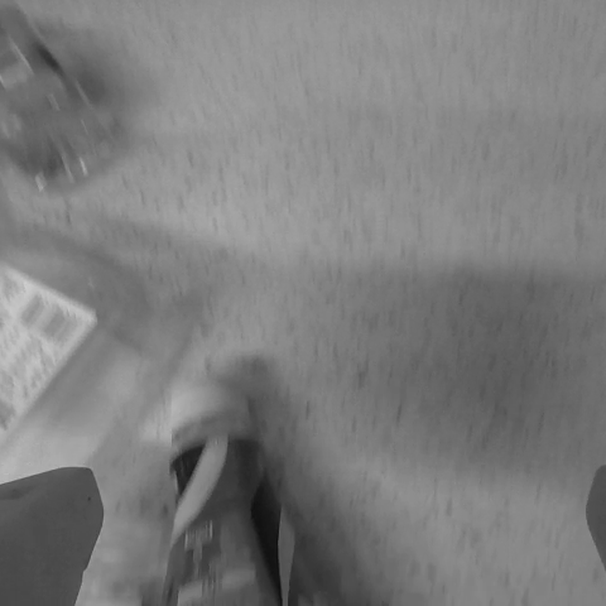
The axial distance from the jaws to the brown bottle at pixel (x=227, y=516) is 0.050 meters.
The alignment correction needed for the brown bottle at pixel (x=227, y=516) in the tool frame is 0.038 meters to the left and 0.065 meters down.
